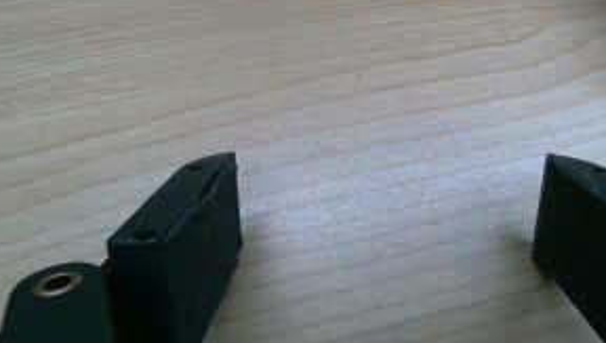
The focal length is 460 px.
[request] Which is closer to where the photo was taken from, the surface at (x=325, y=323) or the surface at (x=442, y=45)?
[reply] the surface at (x=325, y=323)
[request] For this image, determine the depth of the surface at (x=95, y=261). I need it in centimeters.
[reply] 11.2 centimetres
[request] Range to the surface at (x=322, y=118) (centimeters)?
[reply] 12.5 centimetres
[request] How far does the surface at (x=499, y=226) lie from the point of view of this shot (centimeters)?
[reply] 10.7 centimetres
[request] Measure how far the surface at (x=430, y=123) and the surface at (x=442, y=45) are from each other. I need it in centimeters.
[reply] 2.9 centimetres
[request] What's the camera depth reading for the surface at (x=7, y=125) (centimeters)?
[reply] 13.2 centimetres
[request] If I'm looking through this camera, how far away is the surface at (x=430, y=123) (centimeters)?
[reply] 12.2 centimetres
